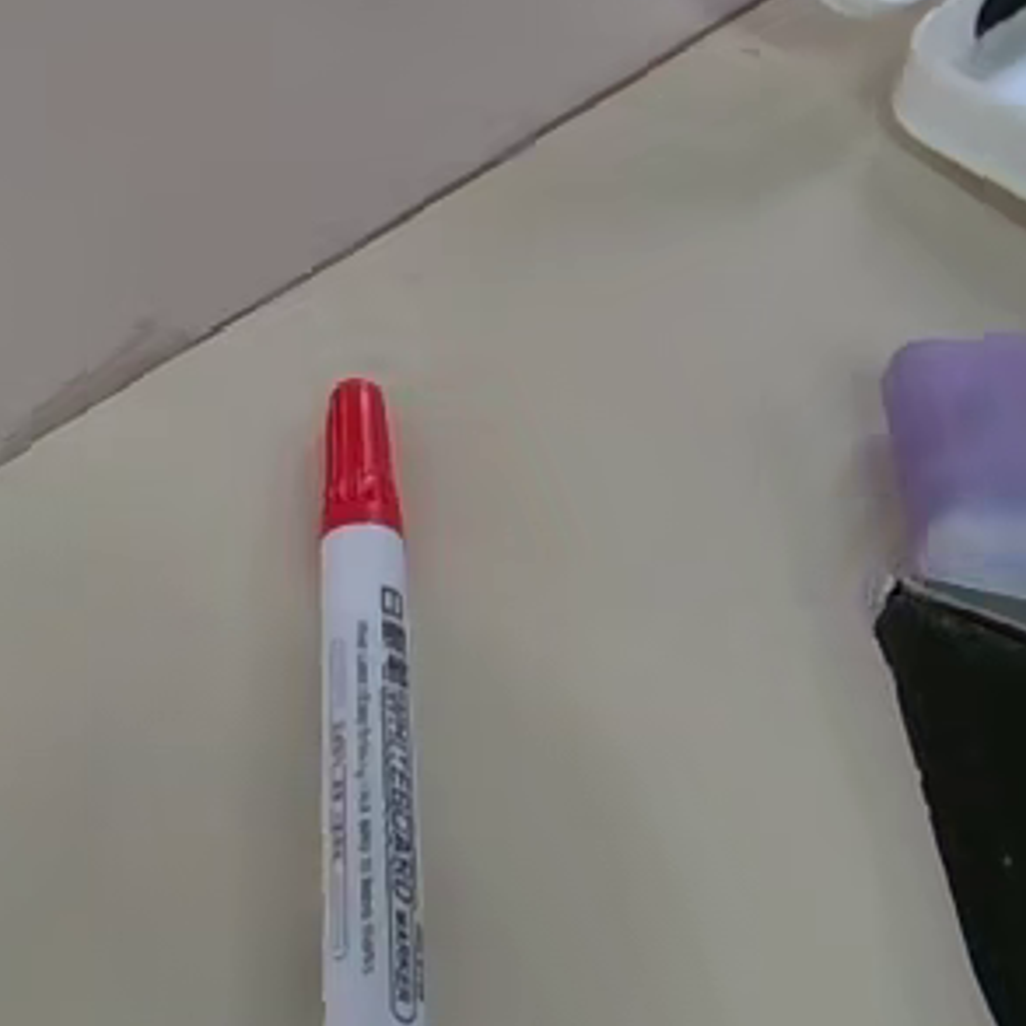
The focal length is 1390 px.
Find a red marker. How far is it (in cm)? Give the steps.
Position in the image: (369, 782)
Opposite edges: (324, 789), (415, 789)
Size in pixels = 415 - 324 = 91 px
Physical size ≈ 1.3 cm
Distance from the camera = focal length × physical size / size in pixels = 1390 × 1.3 / 91 = 19.9 cm
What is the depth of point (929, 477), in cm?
21.5
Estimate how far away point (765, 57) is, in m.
0.291
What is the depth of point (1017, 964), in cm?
8.4
